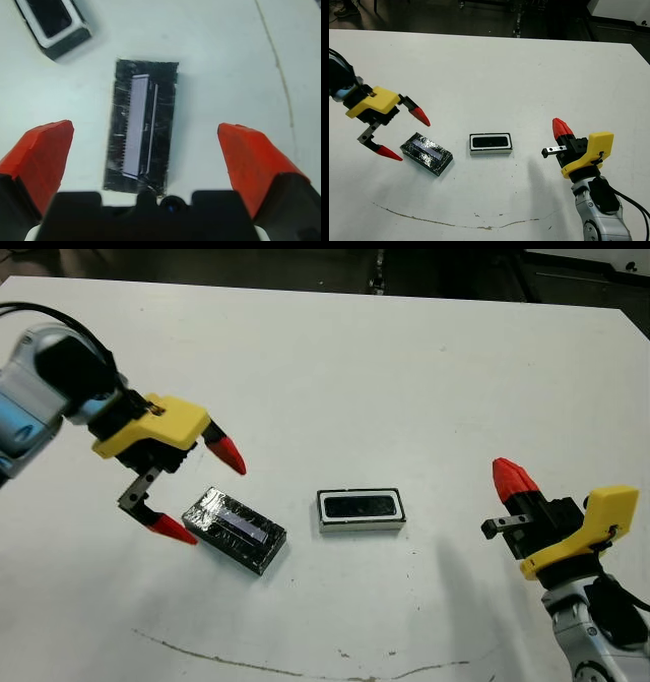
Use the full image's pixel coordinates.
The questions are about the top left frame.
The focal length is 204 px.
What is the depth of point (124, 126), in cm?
17.7
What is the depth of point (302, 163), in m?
0.18
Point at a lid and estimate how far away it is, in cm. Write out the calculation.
Location: (142, 128)
Edge pixels: (134, 192), (147, 60)
Span in the image = √((147 − 134)² + (192 − 60)²) = 133 px
True span ≈ 11.4 cm
Distance = focal length × true span ÷ span in the image = 204 × 11.4 ÷ 133 = 17.5 cm
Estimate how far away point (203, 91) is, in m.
0.19
